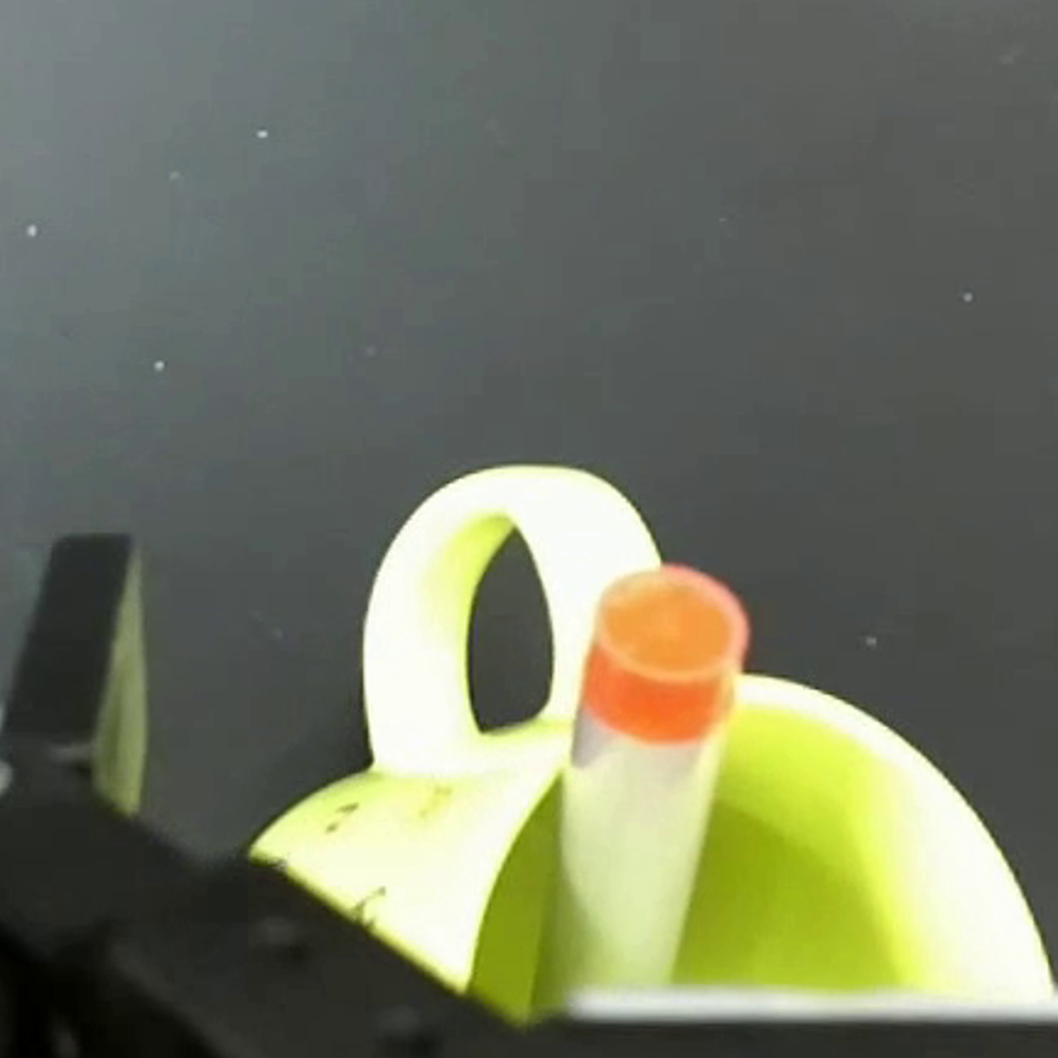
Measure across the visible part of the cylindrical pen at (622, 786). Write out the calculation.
Physical size ≈ 1.6 cm
Endpoints: (566, 777), (712, 801)
Size in the image = √((712 - 566)² + (801 - 777)²) = 148 px
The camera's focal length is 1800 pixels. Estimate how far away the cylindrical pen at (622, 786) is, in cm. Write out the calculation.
Distance = focal length × physical size / size in the image = 1800 × 1.6 / 148 = 19.5 cm
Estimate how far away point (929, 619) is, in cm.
35.6
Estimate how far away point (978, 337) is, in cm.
38.2
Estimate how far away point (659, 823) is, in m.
0.20
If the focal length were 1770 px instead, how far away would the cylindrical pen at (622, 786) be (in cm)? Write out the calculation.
Distance = focal length × physical size / size in the image = 1770 × 1.6 / 148 = 19.1 cm
